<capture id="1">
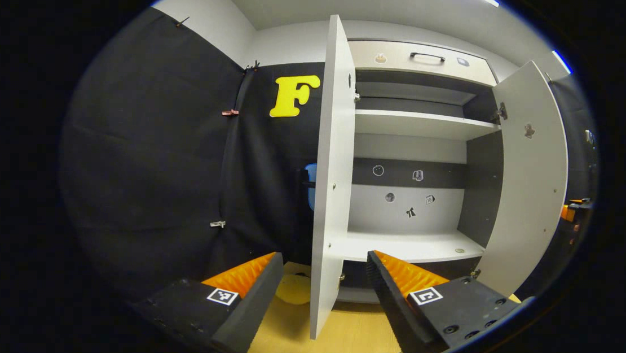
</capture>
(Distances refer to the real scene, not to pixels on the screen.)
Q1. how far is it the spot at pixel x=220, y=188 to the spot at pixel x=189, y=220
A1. 29.9 cm

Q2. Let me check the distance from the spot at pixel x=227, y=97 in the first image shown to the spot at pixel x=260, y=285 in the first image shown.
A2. 111.7 cm

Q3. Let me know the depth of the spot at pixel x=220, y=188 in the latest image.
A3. 93.7 cm

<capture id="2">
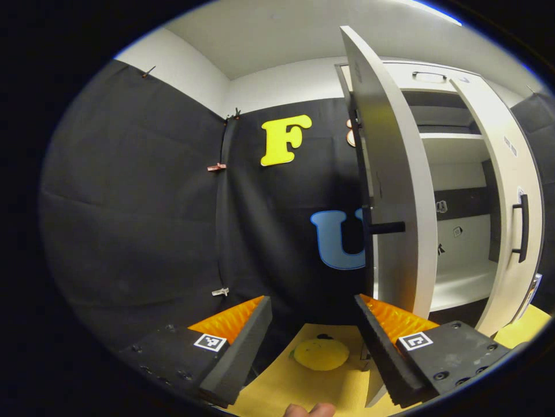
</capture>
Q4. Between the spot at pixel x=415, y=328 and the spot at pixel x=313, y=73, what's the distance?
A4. 156.5 cm

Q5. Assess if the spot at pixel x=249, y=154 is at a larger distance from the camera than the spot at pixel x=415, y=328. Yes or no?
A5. yes

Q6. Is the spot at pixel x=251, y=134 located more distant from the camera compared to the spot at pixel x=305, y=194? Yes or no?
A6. yes

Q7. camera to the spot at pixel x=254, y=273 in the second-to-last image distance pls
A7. 11.1 cm

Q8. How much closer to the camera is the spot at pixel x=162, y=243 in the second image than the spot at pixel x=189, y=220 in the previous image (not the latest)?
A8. 9.6 cm

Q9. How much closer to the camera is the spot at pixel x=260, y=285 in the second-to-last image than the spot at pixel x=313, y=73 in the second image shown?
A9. 93.1 cm

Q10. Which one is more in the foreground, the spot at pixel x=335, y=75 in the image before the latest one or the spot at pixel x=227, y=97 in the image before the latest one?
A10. the spot at pixel x=335, y=75 in the image before the latest one

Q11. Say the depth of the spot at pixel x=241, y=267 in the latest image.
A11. 89.5 cm

